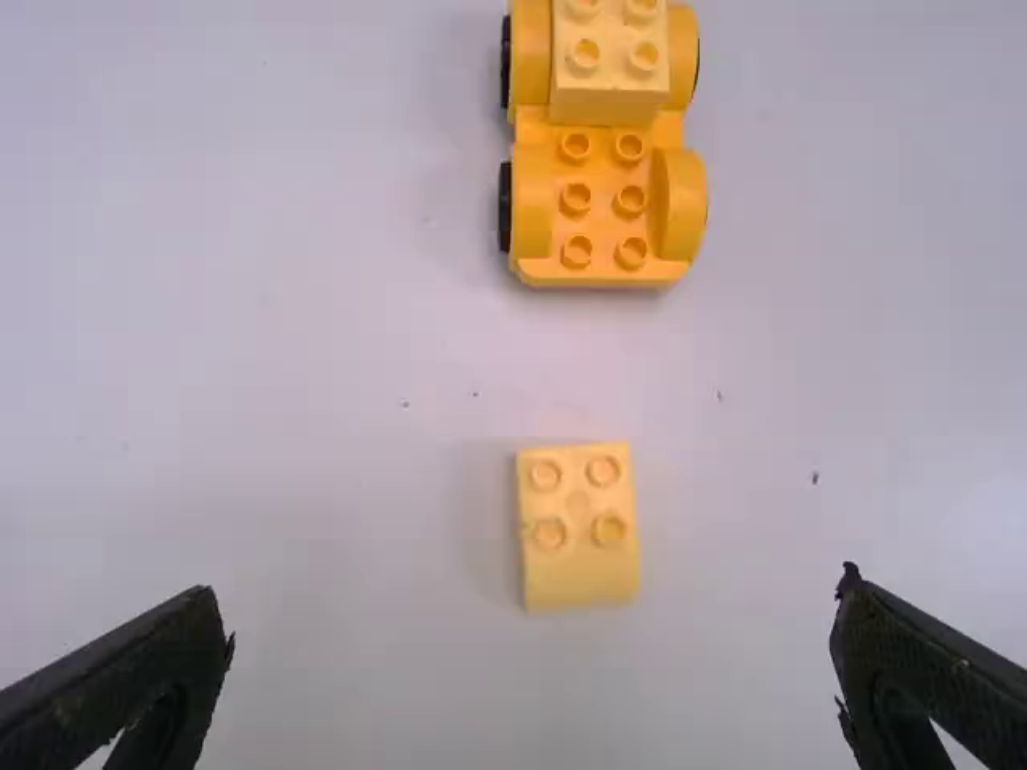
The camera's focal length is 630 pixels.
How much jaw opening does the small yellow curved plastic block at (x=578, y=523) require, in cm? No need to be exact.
3 cm
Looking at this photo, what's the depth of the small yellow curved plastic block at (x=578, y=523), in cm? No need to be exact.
17 cm
